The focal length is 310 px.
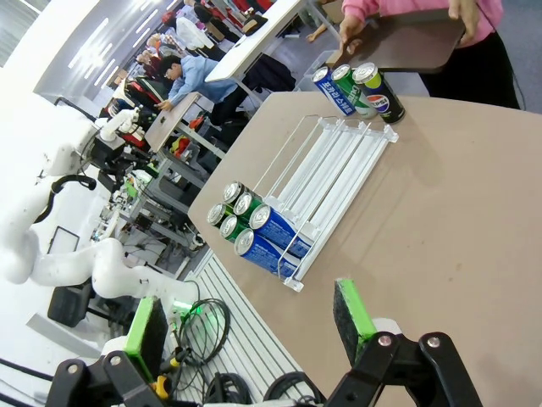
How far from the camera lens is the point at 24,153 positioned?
2.763 meters

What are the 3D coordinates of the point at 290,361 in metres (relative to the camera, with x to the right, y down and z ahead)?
(0.047, 0.364, 0.685)

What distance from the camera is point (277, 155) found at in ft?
2.948

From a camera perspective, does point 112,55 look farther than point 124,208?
Yes

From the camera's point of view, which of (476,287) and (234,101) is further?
(234,101)

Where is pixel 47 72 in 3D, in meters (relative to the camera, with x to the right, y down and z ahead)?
(-3.230, -1.991, 3.255)

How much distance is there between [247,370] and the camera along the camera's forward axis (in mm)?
757

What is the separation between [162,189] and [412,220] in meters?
2.630

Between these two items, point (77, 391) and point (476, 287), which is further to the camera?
point (476, 287)

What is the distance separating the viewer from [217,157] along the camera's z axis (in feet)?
9.621

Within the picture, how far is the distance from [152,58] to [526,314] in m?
4.075

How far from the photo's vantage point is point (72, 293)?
2901 millimetres

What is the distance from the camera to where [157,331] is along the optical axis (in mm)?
120

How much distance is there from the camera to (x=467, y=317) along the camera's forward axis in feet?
1.122

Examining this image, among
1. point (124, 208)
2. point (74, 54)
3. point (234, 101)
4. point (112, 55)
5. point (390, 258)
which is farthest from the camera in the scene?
point (112, 55)

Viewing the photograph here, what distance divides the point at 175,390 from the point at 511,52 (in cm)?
259.7

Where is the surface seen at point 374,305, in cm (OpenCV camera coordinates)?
(16.5, 15.1, 45.9)

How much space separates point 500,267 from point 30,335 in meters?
3.496

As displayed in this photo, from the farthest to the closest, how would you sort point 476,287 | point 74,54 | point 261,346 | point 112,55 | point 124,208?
point 112,55
point 74,54
point 124,208
point 261,346
point 476,287

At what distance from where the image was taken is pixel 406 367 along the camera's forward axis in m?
0.089

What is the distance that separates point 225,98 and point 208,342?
250.7 cm

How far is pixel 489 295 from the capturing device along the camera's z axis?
0.332m

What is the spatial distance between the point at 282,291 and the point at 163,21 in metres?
4.791
